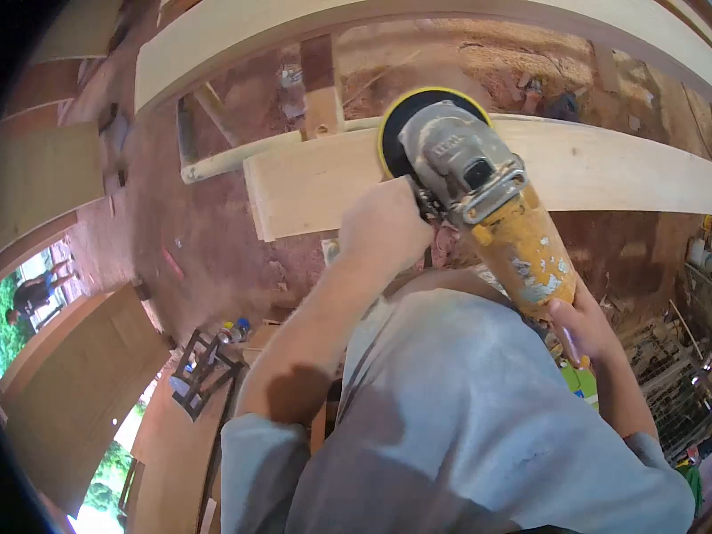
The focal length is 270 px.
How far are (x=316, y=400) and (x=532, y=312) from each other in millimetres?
280

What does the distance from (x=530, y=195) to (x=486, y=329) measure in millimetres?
156

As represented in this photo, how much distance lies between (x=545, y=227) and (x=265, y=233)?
432 mm

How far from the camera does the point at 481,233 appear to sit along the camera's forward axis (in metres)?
0.26

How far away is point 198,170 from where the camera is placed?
51.8 cm

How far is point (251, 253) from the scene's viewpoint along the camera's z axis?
1.46m

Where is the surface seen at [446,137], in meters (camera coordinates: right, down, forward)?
(0.092, -0.138, 0.254)

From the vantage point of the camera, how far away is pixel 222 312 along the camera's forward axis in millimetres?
1686

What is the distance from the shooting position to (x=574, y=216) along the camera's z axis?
110.4cm

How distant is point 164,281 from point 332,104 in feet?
6.15

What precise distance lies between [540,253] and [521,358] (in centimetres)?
12.0

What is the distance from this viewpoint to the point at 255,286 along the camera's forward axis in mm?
1537

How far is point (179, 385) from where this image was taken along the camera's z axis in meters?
1.28

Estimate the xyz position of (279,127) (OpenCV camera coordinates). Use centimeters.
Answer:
(-35.9, -62.0, 108.6)

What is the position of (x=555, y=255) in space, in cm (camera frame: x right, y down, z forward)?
(22.9, -1.4, 25.5)

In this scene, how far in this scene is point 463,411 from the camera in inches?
7.12

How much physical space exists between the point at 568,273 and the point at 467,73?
1066 mm

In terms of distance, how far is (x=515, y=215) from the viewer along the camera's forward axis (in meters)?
0.24
